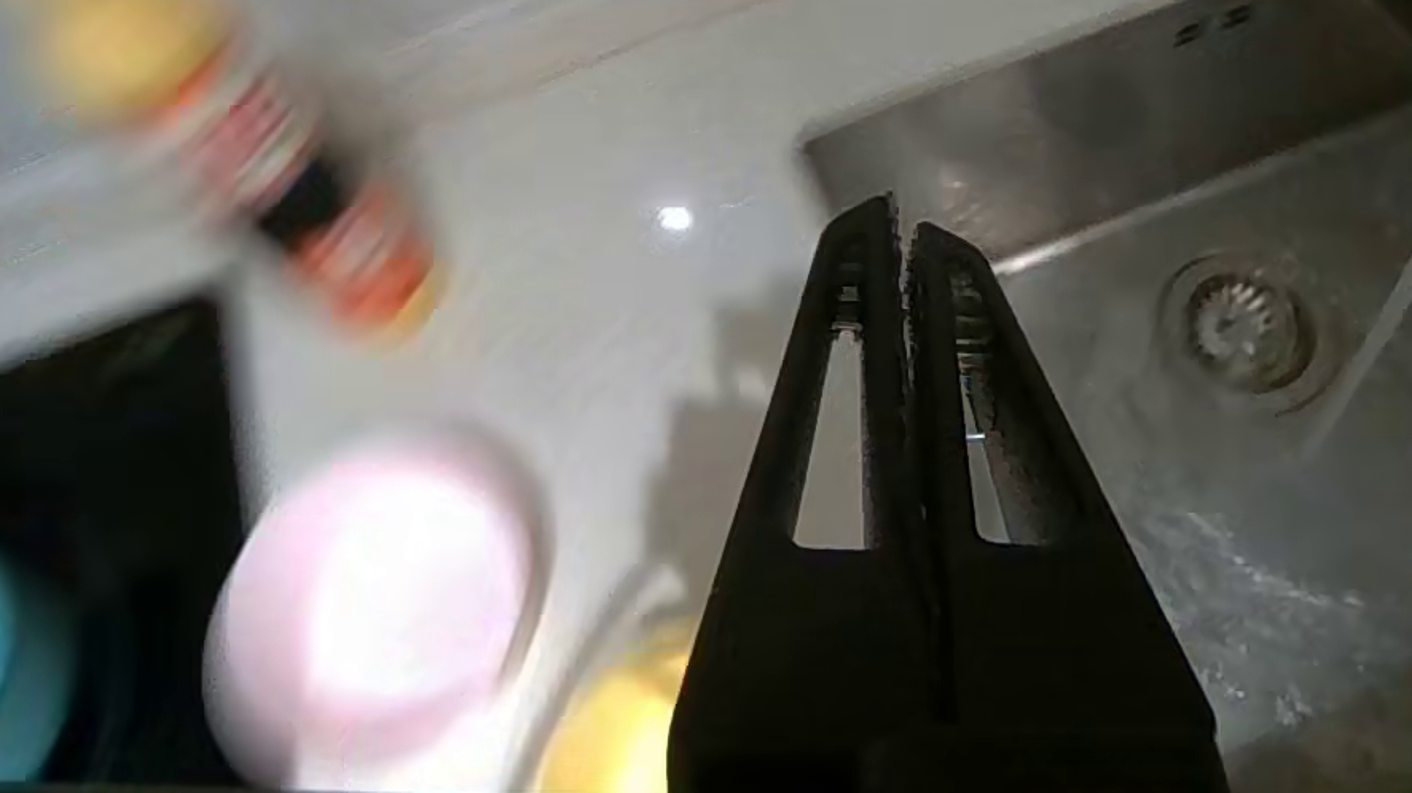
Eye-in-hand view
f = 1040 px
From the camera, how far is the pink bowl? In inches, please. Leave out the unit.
17.1
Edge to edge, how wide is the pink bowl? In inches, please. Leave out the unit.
5.5
